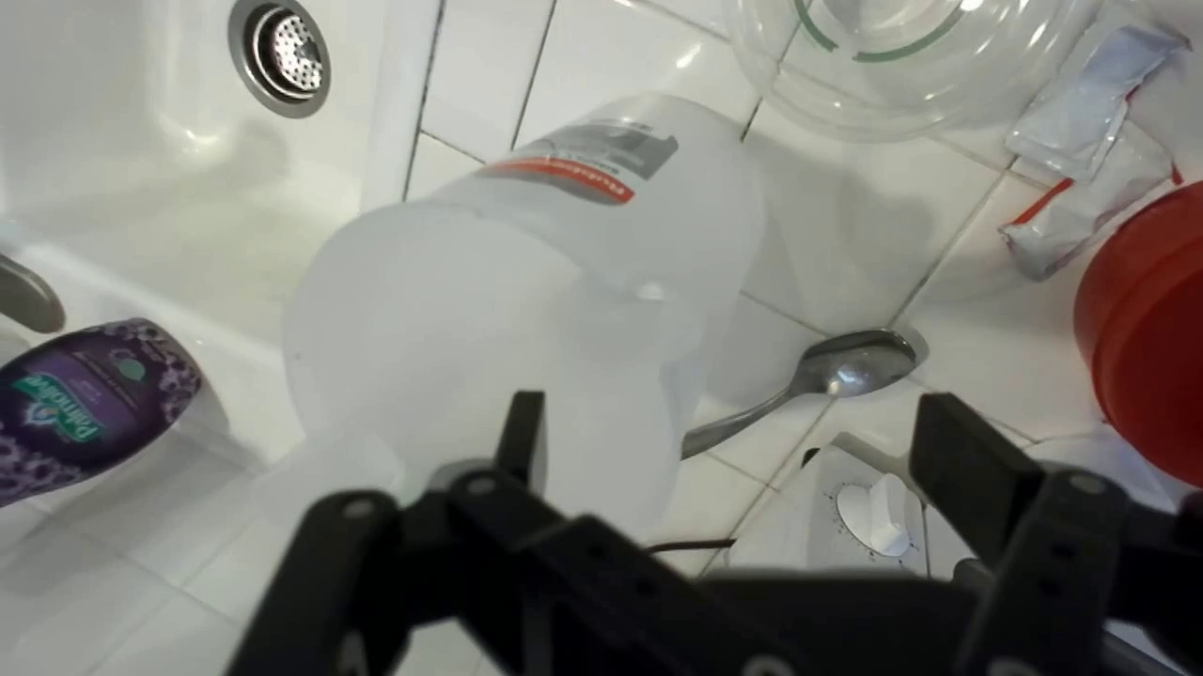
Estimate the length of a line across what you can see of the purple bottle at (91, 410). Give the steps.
Physical size ≈ 10.8 cm
Endpoints: (66, 333), (110, 468)
Size in pixels = √((110 - 66)² + (468 - 333)²) = 142 px
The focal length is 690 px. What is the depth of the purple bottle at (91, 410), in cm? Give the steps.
Depth = focal length × physical size / size in pixels = 690 × 10.8 / 142 = 52.5 cm
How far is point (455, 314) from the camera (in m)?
0.185
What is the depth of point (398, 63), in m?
0.379
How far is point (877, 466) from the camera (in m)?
0.398
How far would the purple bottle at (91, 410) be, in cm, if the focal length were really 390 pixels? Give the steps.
Depth = focal length × physical size / size in pixels = 390 × 10.8 / 142 = 29.7 cm
